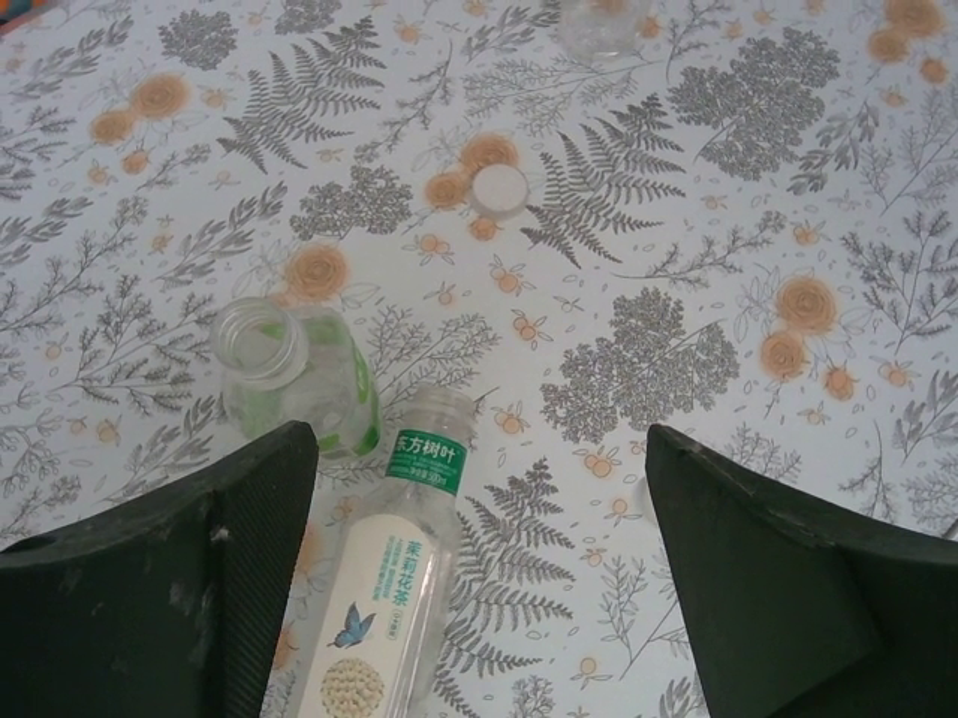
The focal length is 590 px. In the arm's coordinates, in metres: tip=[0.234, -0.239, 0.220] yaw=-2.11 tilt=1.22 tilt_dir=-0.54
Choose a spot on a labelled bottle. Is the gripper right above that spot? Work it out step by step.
Labelled bottle: pixel (392, 584)
Spot straight below the gripper: (476, 514)
Error right in the image: about -0.039 m
Error up in the image: about -0.038 m
Image right, in the arm's axes = (cos(yaw), sin(yaw)) = (cos(-2.11), sin(-2.11)) = (-0.513, -0.858)
Image up, in the arm's axes = (-sin(yaw), cos(yaw)) = (0.858, -0.513)
Move = error right * image right + error up * image up = -0.039 * (-0.513, -0.858) + (-0.038) * (0.858, -0.513) = (-0.013, 0.053) m
Target = tip + move = (0.234, -0.239) + (-0.013, 0.053) = (0.221, -0.186) m
Length of the move = sqrt((-0.013)^2 + 0.053^2) = 0.055 m
Lined up (within 0.02 m)? 0.055 >= 0.02, so no
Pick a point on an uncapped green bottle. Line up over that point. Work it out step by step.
Uncapped green bottle: pixel (292, 374)
Spot straight below the gripper: (476, 514)
Error right in the image: about -0.071 m
Error up in the image: about 0.039 m
Image right, in the arm's axes = (cos(yaw), sin(yaw)) = (cos(-2.11), sin(-2.11)) = (-0.513, -0.858)
Image up, in the arm's axes = (-sin(yaw), cos(yaw)) = (0.858, -0.513)
Move = error right * image right + error up * image up = -0.071 * (-0.513, -0.858) + 0.039 * (0.858, -0.513) = (0.070, 0.041) m
Target = tip + move = (0.234, -0.239) + (0.070, 0.041) = (0.304, -0.198) m
Length of the move = sqrt(0.070^2 + 0.041^2) = 0.081 m
Already lined up (within 0.02 m)? 0.081 >= 0.02, so no
